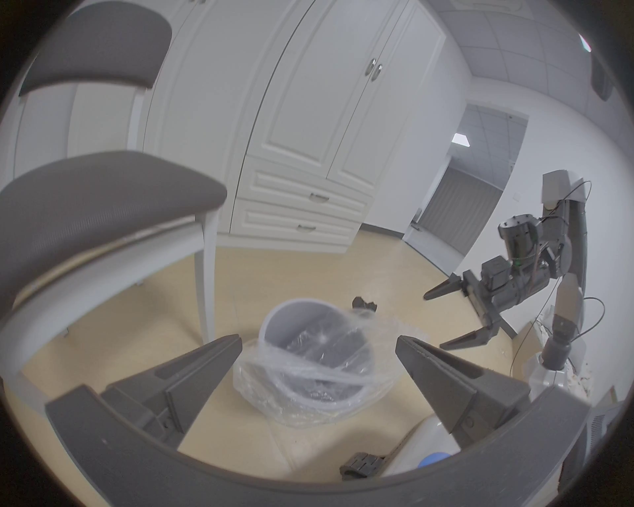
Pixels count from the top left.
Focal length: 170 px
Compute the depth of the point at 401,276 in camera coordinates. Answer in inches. about 51.6 inches
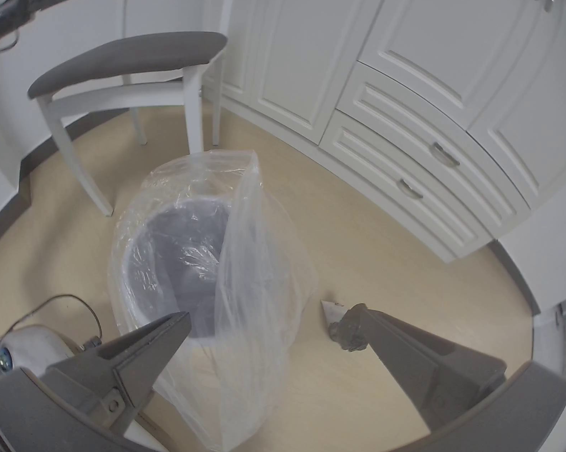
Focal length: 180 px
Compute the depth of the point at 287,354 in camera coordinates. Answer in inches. about 15.7 inches
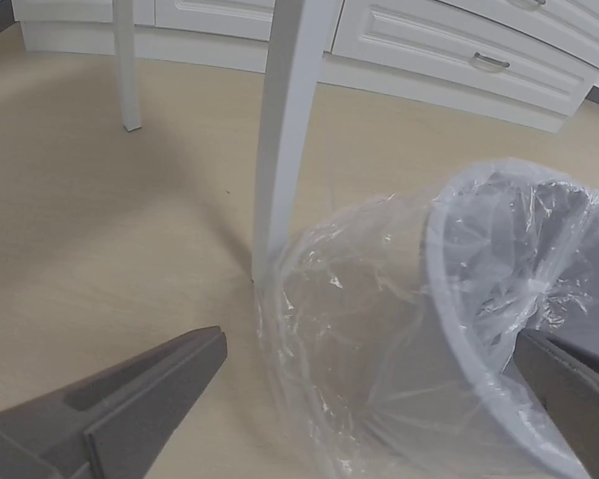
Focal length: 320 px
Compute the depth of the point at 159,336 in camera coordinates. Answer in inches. about 13.5 inches
